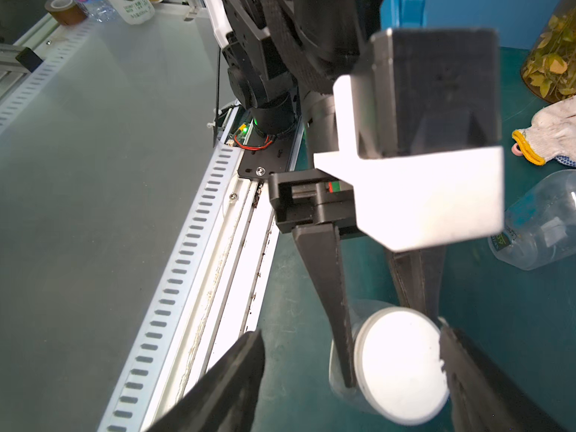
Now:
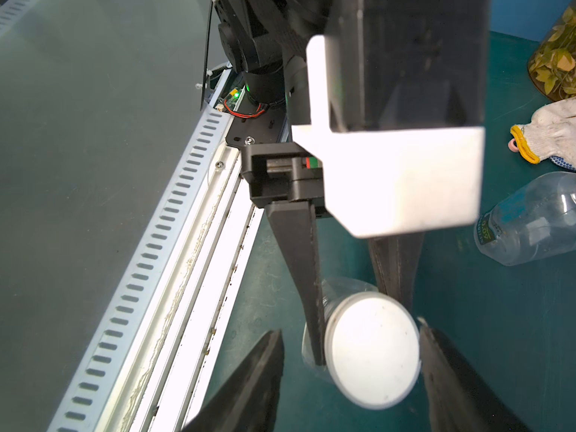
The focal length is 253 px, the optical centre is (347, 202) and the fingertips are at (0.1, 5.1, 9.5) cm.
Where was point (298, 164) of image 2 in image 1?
[321, 189]
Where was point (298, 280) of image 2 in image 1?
[326, 300]
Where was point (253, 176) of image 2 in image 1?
[279, 202]
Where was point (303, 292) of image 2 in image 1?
[331, 313]
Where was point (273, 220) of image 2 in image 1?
[300, 243]
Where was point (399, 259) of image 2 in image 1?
[423, 275]
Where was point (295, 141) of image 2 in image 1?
[318, 167]
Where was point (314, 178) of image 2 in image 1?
[337, 201]
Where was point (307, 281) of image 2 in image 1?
[334, 301]
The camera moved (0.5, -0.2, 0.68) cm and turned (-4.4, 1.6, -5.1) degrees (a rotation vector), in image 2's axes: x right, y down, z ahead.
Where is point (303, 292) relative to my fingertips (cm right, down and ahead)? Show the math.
In image 1: (331, 313)
Lens distortion: small, but non-square pixels can throw off triangulation
Depth by eye ≈ 12.5 cm
Right of the camera ≈ -2.2 cm
Down from the camera ≈ 4.2 cm
Offset = (right, down, depth) - fingertips = (-2.2, 4.2, 12.5) - (0.1, 5.1, 9.5) = (-2.3, -0.9, 3.0) cm
Between the fingers? no
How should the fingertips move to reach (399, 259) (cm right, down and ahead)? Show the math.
In image 1: (423, 275)
Lens distortion: small
With the camera's turn undone = (423, 275) rotated by (4.4, -1.6, 5.1) degrees = (408, 260)
Parallax in x = 408 - 399 = 9 px, too small to triangulate
Depth by eye ≈ 13.3 cm
Right of the camera ≈ 2.8 cm
Down from the camera ≈ 2.8 cm
Offset = (right, down, depth) - fingertips = (2.8, 2.8, 13.3) - (0.1, 5.1, 9.5) = (2.7, -2.3, 3.8) cm
Between the fingers? no
